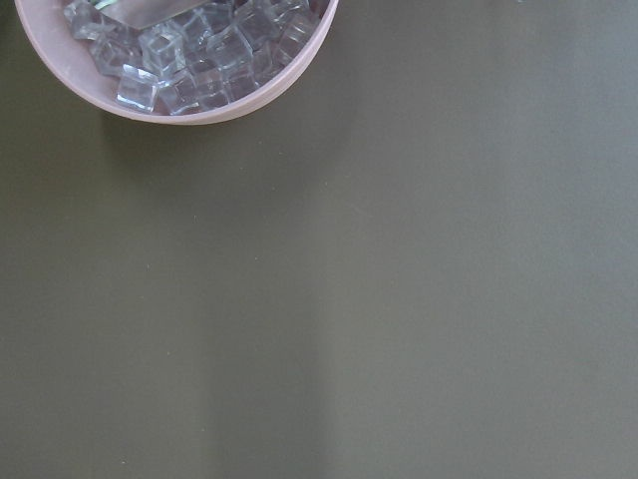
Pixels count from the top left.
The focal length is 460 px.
For the log: distance between the point at column 352, row 383 and the point at column 594, row 406 (millimeters)?
I'd say 145 mm.

What distance is the point at column 352, row 383 from the camera at (millimeters)?
291 mm or so.

What's the range from the camera to the point at column 216, row 63 (millimeters)?
Looks like 258 mm.

What's the range from the camera to the point at column 505, row 327 (millimeters)?
281 mm from the camera.

Can you measure the point at column 216, row 63 to the point at column 403, row 304 (millimeters)?
approx 180 mm

Say whether the point at column 498, row 20 is located less than 110 mm from the camera that shot this. Write 1 for yes and 0 for no.
0

Is the point at column 425, row 15 more than 100 mm from where the picture was taken? Write 1 for yes and 0 for no.
1

